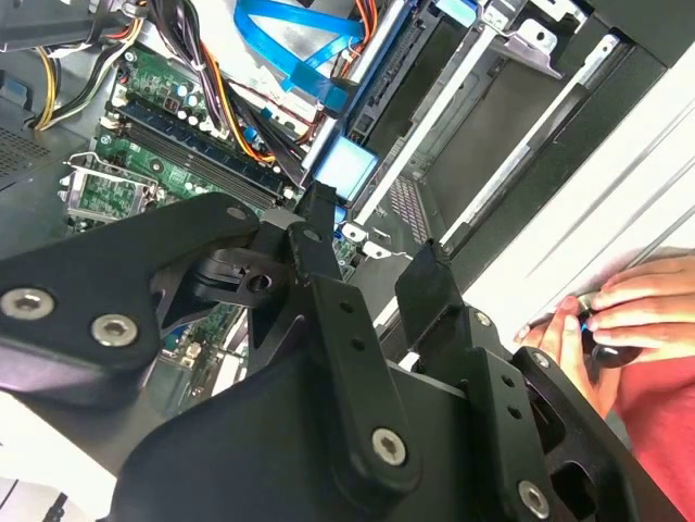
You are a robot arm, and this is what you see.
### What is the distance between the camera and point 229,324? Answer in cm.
37.4 cm.

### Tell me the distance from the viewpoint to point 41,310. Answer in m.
0.063 m.

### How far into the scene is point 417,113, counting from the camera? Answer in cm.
20.2 cm.

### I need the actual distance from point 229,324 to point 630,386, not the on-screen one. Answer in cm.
59.9 cm.

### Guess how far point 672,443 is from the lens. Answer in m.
0.558 m.

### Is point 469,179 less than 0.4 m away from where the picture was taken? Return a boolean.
True

